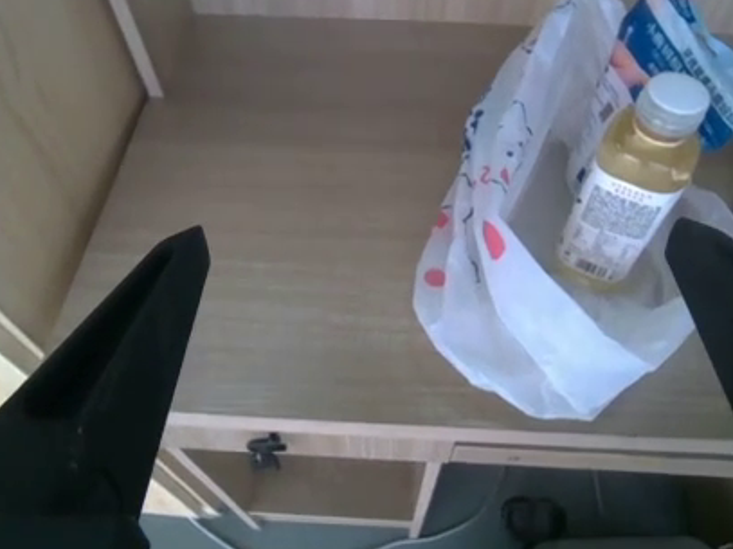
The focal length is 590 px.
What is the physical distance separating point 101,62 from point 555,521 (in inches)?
37.44

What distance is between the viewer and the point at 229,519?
3.400 ft

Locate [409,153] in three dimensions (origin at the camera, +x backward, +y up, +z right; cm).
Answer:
(-55.8, 11.0, 3.8)

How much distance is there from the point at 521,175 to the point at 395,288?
132 millimetres

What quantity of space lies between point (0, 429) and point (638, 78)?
0.477m

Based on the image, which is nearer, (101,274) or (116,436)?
(116,436)

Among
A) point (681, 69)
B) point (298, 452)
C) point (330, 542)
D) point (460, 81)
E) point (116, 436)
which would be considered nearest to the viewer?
point (116, 436)

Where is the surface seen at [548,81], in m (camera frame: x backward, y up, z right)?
(-0.447, 0.142, 0.134)

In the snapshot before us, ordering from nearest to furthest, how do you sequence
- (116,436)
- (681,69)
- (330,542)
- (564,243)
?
(116,436) → (681,69) → (564,243) → (330,542)

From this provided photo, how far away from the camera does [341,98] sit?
600 mm

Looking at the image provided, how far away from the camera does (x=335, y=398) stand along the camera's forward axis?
426 mm

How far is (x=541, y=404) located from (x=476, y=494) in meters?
0.721

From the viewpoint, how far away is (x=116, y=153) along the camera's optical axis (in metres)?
0.563

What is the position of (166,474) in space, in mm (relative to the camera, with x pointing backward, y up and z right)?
(-794, -261, -262)

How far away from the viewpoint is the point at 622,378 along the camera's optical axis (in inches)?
14.63

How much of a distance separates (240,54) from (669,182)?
1.471ft

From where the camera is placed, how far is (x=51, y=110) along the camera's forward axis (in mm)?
466

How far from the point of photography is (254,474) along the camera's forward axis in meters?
0.952

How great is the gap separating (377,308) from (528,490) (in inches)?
28.74

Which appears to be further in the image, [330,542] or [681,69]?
[330,542]

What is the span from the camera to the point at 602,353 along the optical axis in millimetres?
362

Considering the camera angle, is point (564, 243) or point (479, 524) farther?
point (479, 524)

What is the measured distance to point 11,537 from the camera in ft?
0.217
